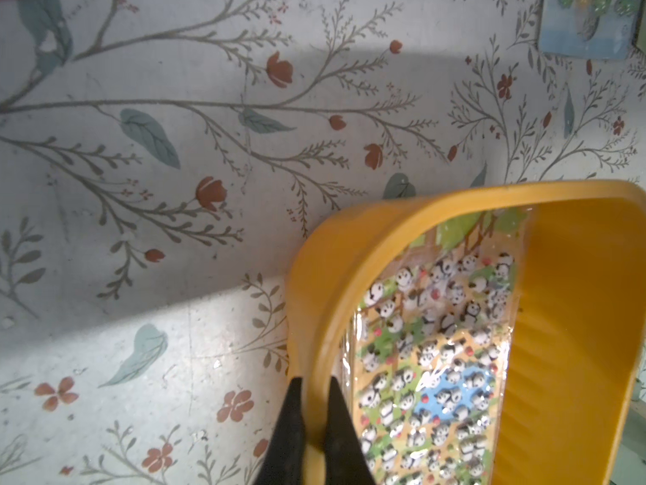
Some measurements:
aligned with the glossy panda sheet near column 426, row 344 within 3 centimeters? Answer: no
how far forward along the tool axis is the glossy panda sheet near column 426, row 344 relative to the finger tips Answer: About 0.033 meters, forward only.
